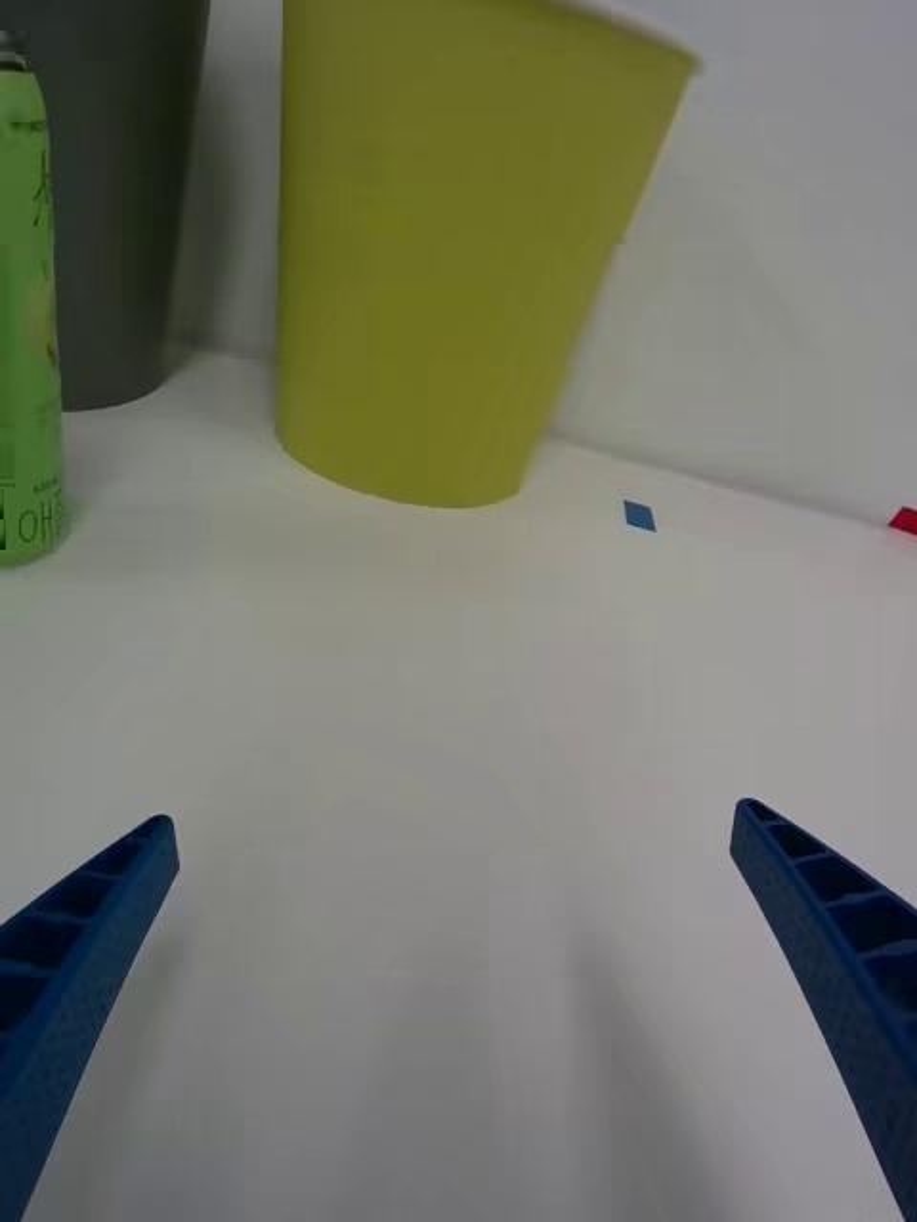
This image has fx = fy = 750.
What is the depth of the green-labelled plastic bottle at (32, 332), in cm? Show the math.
Real size ≈ 15.9 cm
Edge pixels: (32, 73), (32, 560)
Size in the image = 560 - 73 = 487 px
Distance = focal length × real size / size in the image = 750 × 15.9 / 487 = 24.5 cm
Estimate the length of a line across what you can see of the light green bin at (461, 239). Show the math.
Real size ≈ 16.8 cm
Edge pixels: (279, 249), (611, 256)
Size in the image = √((611 - 279)² + (256 - 249)²) = 332 px
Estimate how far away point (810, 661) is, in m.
0.379
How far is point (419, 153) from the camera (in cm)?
30.8
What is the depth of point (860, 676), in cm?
37.8
